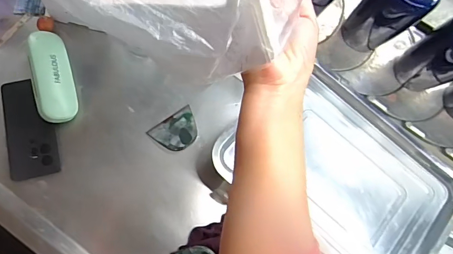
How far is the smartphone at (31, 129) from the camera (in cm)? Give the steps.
Opposite edges: (22, 80), (36, 178)
Actual span across the view ≈ 16.1 cm
Apparent span = √((36 − 22)² + (178 − 80)²) = 99 px
Focal length ≈ 380 px
Distance from the camera = focal length × actual span / apparent span = 380 × 16.1 / 99 = 61.8 cm
